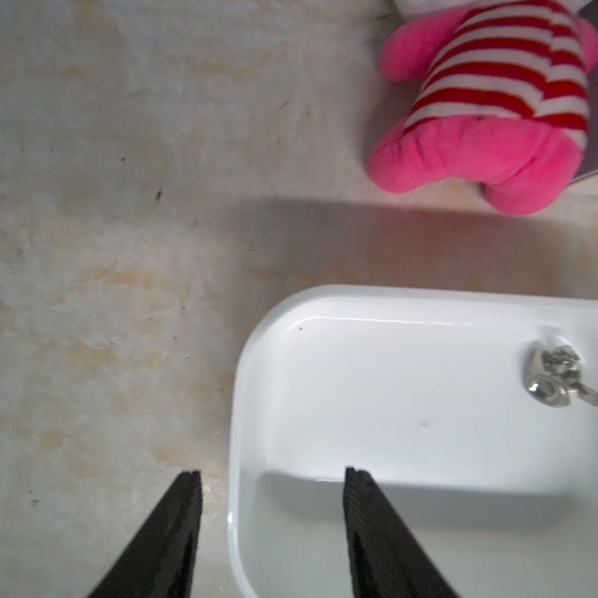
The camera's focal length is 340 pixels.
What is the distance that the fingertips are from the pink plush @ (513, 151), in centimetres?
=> 16.6 cm, roughly.
